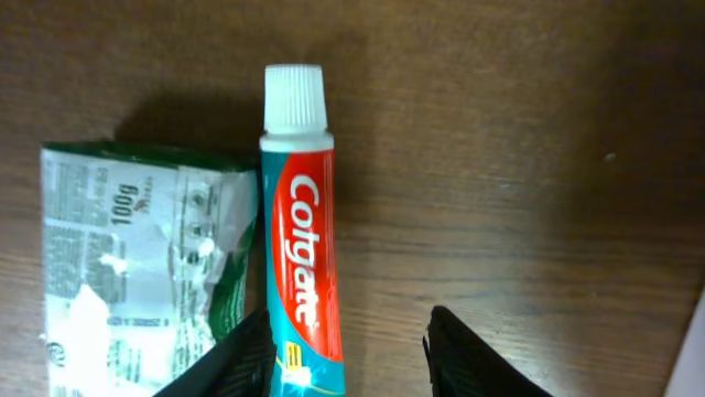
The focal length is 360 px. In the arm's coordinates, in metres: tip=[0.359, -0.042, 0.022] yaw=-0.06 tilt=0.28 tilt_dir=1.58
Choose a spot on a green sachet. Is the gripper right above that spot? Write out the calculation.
Green sachet: at (144, 265)
Spot straight below the gripper: (353, 278)
Error right in the picture ~ -0.056 m
Error up in the picture ~ 0.016 m
Picture right, in the arm's axes = (cos(yaw), sin(yaw)) = (cos(-0.06), sin(-0.06)) = (0.998, -0.060)
Picture up, in the arm's axes = (-sin(yaw), cos(yaw)) = (0.060, 0.998)
Move = error right * picture right + error up * picture up = -0.056 * (0.998, -0.060) + 0.016 * (0.060, 0.998) = (-0.055, 0.019) m
New position = tip + move = (0.359, -0.042) + (-0.055, 0.019) = (0.304, -0.023) m
Distance to move = sqrt((-0.055)**2 + 0.019**2) = 0.058 m
Lined up (within 0.02 m)? 0.058 >= 0.02, so no
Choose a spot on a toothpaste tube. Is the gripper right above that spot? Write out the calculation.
Toothpaste tube: at (300, 222)
Spot straight below the gripper: (353, 278)
Error right in the picture ~ -0.015 m
Error up in the picture ~ 0.026 m
Picture right, in the arm's axes = (cos(yaw), sin(yaw)) = (cos(-0.06), sin(-0.06)) = (0.998, -0.060)
Picture up, in the arm's axes = (-sin(yaw), cos(yaw)) = (0.060, 0.998)
Move = error right * picture right + error up * picture up = -0.015 * (0.998, -0.060) + 0.026 * (0.060, 0.998) = (-0.013, 0.027) m
New position = tip + move = (0.359, -0.042) + (-0.013, 0.027) = (0.346, -0.015) m
Distance to move = sqrt((-0.013)**2 + 0.027**2) = 0.030 m
Lined up (within 0.02 m)? 0.030 >= 0.02, so no
